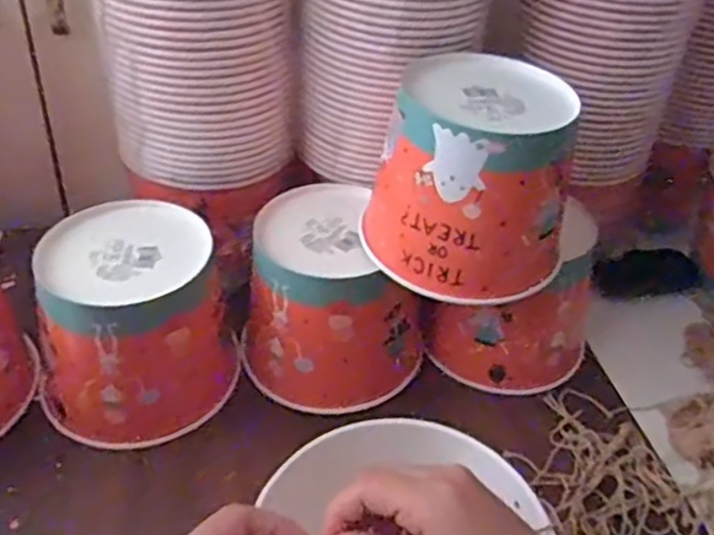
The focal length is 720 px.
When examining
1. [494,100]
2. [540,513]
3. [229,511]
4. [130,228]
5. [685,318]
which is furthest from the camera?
[685,318]

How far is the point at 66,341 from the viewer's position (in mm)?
568

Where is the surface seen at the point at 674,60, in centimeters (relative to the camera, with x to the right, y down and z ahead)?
(28.5, -18.7, 62.5)

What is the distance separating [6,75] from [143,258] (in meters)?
0.313

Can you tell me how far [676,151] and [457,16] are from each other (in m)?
0.337

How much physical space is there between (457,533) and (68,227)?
41.3 centimetres

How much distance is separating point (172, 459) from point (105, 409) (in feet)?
0.218

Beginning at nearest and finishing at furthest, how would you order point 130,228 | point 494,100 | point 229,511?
point 229,511, point 494,100, point 130,228

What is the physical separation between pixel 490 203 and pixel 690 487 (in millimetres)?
311

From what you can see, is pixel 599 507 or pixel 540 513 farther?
pixel 599 507

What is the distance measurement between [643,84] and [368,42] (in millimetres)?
265

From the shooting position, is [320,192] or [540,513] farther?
[320,192]

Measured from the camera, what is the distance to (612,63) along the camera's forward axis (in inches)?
25.09

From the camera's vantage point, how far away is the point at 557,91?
529 millimetres

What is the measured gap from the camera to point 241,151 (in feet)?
2.114

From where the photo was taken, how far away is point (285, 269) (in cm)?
56.8

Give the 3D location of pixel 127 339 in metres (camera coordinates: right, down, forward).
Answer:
(-0.170, 0.051, 0.550)

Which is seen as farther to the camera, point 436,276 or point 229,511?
point 436,276

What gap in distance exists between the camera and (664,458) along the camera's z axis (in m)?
0.630

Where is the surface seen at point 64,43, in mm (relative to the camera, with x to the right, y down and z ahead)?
(-304, -235, 741)

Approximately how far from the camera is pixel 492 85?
0.541 meters

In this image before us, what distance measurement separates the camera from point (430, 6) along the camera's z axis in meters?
0.548

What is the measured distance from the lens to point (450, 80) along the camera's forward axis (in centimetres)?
53.1
